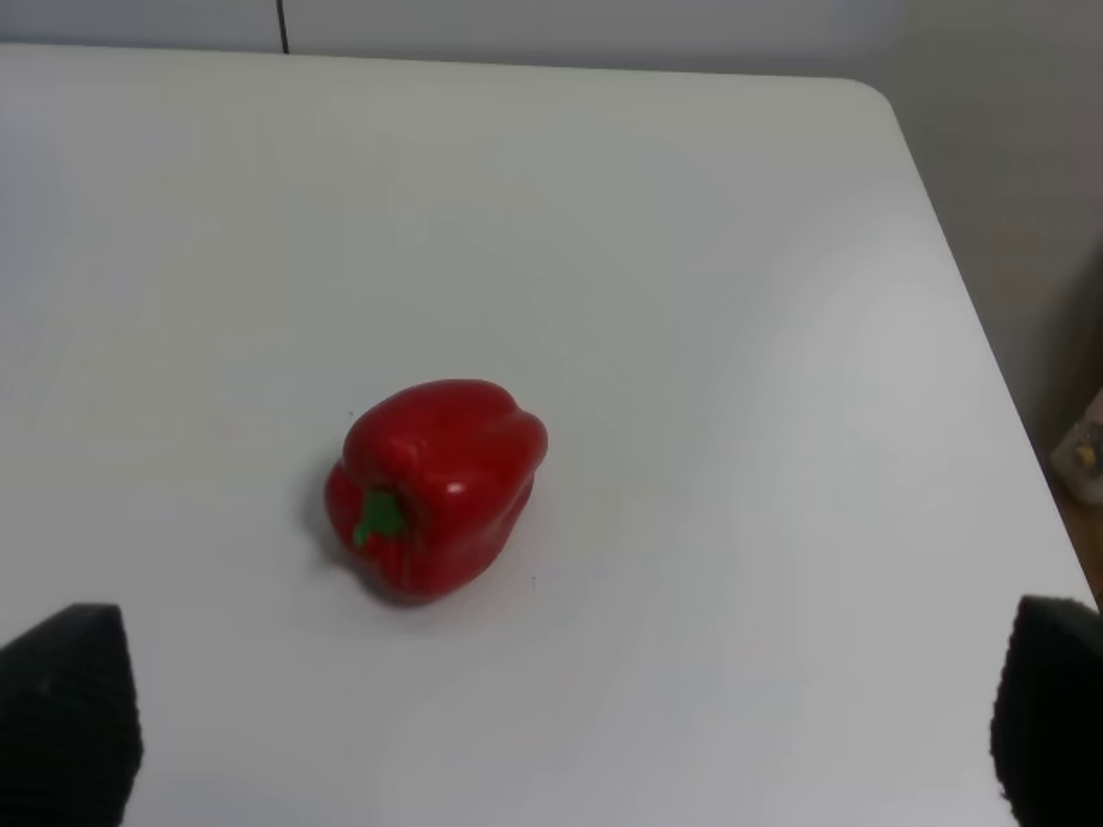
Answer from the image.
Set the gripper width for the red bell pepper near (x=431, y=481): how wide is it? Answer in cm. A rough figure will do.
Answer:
About 9 centimetres.
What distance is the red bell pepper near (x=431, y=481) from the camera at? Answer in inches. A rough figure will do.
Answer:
About 14 inches.
